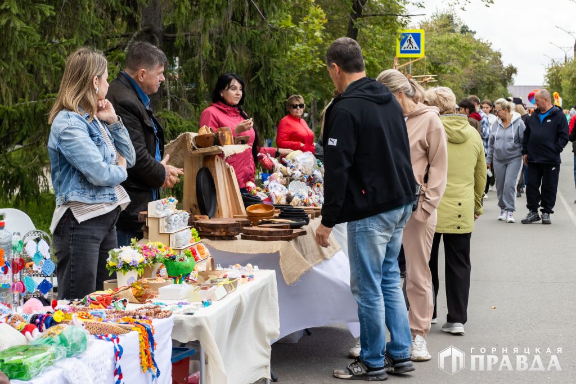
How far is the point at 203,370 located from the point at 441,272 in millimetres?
5452

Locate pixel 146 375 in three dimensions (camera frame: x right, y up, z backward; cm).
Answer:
(-57, -74, -281)

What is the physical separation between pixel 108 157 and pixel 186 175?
4.18ft

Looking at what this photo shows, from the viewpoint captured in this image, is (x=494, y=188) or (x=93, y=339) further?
(x=494, y=188)

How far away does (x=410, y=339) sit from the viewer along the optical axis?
464 centimetres

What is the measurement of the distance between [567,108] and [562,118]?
159 feet

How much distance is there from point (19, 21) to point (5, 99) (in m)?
1.06

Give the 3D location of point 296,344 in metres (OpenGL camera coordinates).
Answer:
(0.07, -1.20, -5.51)

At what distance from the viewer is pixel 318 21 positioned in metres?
12.4

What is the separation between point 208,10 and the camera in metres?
8.11

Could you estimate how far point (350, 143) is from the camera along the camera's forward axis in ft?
13.7

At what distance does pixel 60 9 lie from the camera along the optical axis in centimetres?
741

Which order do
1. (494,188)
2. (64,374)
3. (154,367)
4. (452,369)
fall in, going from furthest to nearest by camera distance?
(494,188) > (452,369) > (154,367) > (64,374)

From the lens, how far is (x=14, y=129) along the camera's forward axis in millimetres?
7598

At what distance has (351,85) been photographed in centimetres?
429

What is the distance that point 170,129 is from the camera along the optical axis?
8609mm

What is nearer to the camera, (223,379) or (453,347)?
(223,379)

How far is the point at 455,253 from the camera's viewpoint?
18.3 feet

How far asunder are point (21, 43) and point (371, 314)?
4.05 meters

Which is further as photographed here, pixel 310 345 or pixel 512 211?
pixel 512 211

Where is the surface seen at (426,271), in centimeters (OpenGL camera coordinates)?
(102, -58, -514)

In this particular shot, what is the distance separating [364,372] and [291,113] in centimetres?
411

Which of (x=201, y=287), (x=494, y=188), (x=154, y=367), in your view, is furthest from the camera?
(x=494, y=188)
